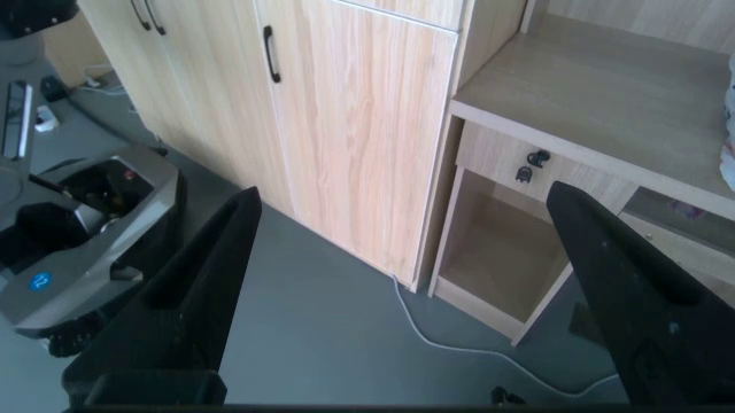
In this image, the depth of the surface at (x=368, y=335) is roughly 106.0 centimeters.
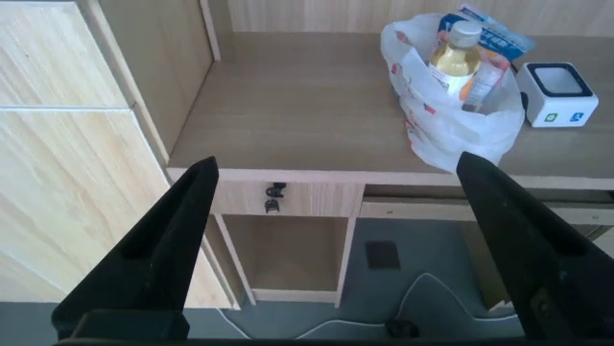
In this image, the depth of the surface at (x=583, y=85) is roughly 54.1 centimeters.
